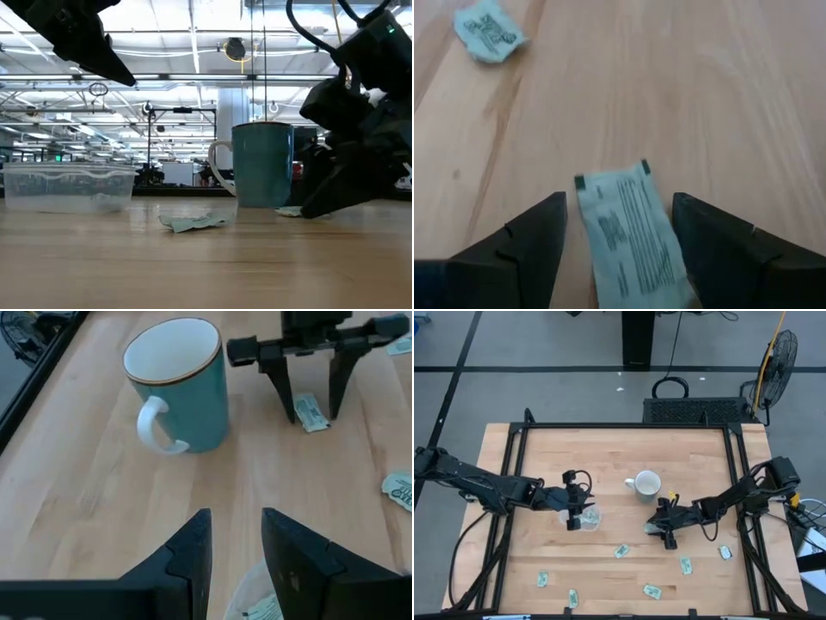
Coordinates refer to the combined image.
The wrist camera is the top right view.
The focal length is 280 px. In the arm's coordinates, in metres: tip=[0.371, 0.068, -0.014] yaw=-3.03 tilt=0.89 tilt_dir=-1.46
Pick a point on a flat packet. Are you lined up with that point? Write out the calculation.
Flat packet: pixel (632, 232)
Spot straight below the gripper: (618, 203)
Error right in the picture ≈ 0.005 m
Error up in the picture ≈ -0.012 m
Picture right, in the arm's axes = (cos(yaw), sin(yaw)) = (cos(-3.03), sin(-3.03)) = (-0.994, -0.111)
Picture up, in the arm's axes = (-sin(yaw), cos(yaw)) = (0.111, -0.994)
Move = error right * picture right + error up * picture up = 0.005 * (-0.994, -0.111) + (-0.012) * (0.111, -0.994) = (-0.006, 0.011) m
Goal = tip + move = (0.371, 0.068) + (-0.006, 0.011) = (0.365, 0.079) m
Distance to move = sqrt((-0.006)^2 + 0.011^2) = 0.013 m
Lined up (within 0.02 m)? 0.013 < 0.02, so yes
